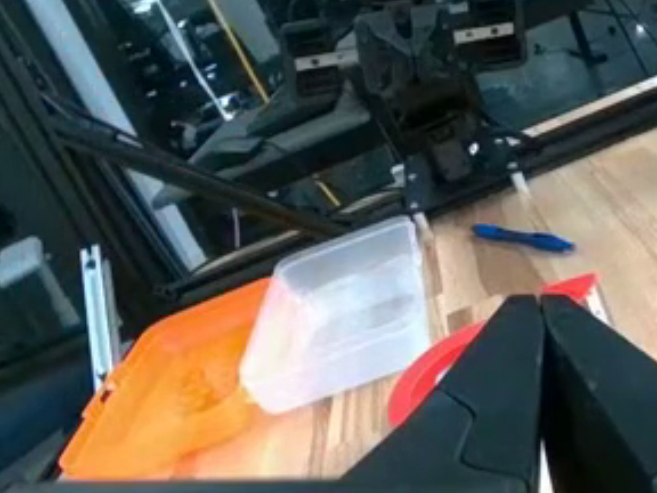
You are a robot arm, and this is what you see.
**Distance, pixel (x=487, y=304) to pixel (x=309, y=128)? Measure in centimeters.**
About 71.4 centimeters, straight-line.

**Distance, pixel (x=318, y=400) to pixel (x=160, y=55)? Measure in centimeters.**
About 378.6 centimeters, straight-line.

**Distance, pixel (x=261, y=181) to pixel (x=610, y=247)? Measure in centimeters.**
About 71.1 centimeters, straight-line.

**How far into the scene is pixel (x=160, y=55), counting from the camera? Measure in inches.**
Depth: 159.3 inches.

